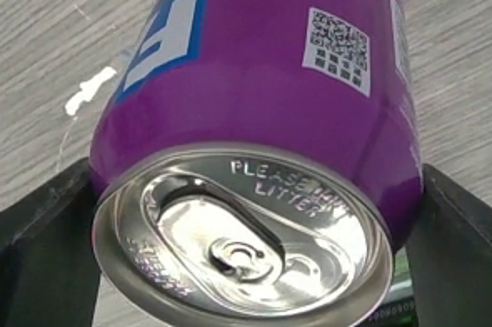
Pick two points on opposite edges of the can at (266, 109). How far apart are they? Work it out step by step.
Real span ~ 5.8 cm
Endpoints: (102, 116), (412, 104)
Span in pixels = sqrt((412 - 102)**2 + (116 - 104)**2) = 310 px
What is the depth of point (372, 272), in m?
0.116
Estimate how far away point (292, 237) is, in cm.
11.3
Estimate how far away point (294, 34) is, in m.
0.115
